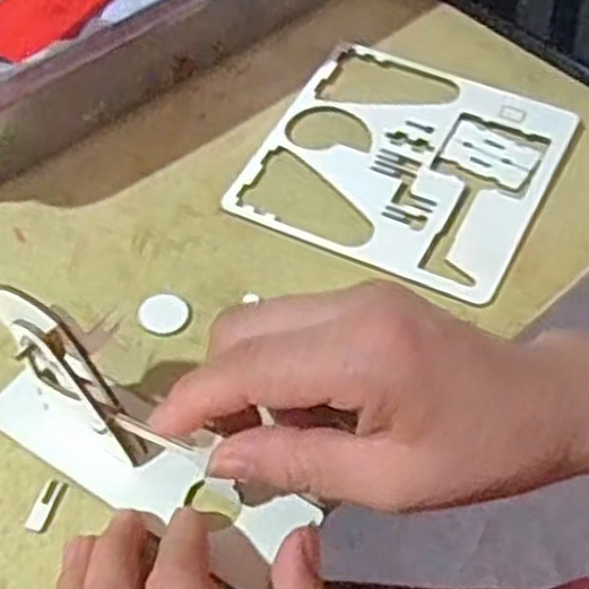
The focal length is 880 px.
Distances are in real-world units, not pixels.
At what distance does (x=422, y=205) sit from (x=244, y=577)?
0.699 ft

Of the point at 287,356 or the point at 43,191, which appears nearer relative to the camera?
the point at 287,356

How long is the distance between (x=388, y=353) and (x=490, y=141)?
248 millimetres

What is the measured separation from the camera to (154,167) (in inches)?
18.51

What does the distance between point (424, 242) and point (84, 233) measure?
0.548 ft

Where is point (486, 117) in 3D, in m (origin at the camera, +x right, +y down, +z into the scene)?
(0.103, -0.094, 0.490)

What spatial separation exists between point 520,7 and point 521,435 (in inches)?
13.20

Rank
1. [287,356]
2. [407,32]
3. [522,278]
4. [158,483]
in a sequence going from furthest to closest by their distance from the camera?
[407,32]
[522,278]
[158,483]
[287,356]

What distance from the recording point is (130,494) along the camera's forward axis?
0.347 meters

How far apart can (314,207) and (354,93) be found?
90 mm

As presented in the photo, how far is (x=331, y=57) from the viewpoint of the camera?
52.2cm

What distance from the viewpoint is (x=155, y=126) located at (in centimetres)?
47.8

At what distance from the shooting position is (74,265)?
42.5cm

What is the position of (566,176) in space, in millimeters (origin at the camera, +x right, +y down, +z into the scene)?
(140, -59, 465)

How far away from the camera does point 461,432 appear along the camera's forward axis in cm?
28.2

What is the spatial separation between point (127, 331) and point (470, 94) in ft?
0.772

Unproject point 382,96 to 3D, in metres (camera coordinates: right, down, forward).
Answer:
(0.048, -0.108, 0.502)

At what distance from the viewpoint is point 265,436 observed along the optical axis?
297 millimetres

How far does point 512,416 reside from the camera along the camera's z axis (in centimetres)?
28.6

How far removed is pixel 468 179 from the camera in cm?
46.5

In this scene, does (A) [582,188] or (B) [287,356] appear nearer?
(B) [287,356]

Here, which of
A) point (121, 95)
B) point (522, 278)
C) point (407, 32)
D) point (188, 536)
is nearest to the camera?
point (188, 536)

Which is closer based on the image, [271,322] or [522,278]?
[271,322]
